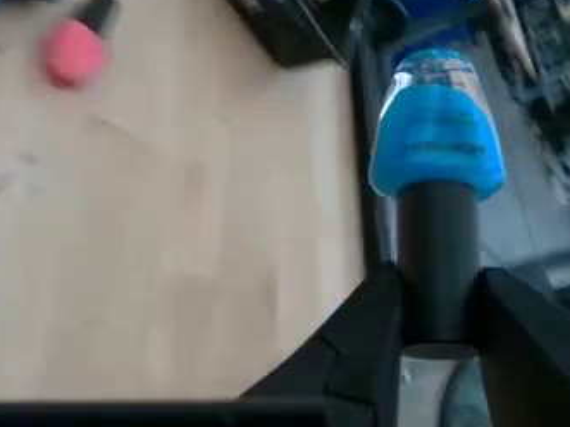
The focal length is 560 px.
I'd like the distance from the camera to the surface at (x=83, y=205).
27.1 cm

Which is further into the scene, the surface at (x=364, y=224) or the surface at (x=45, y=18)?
The surface at (x=364, y=224)

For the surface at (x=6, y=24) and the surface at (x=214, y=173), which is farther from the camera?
The surface at (x=214, y=173)

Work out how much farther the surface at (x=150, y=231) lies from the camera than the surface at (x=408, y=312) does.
20.3 cm

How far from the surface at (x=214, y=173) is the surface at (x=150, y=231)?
6.7 cm

